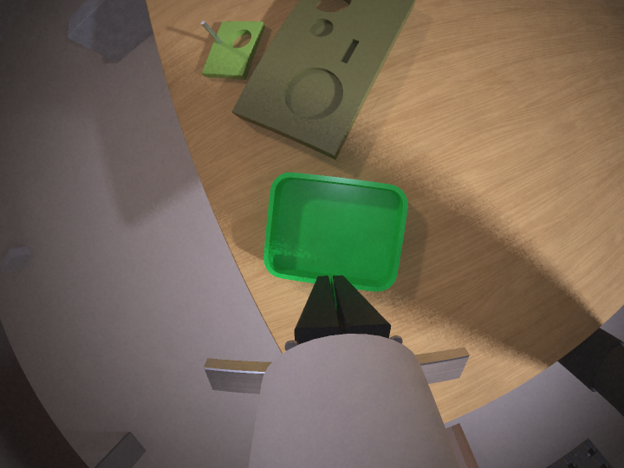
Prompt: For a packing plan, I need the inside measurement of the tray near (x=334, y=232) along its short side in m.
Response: Approximately 0.082m.

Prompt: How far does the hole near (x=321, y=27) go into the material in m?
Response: Approximately 0.006m.

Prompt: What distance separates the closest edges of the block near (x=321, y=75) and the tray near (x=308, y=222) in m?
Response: Approximately 0.018m.

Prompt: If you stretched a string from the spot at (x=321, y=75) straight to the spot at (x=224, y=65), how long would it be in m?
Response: Approximately 0.104m.

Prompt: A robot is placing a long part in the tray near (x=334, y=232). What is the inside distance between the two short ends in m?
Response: Approximately 0.107m.

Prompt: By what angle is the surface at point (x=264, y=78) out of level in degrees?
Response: Approximately 0°.

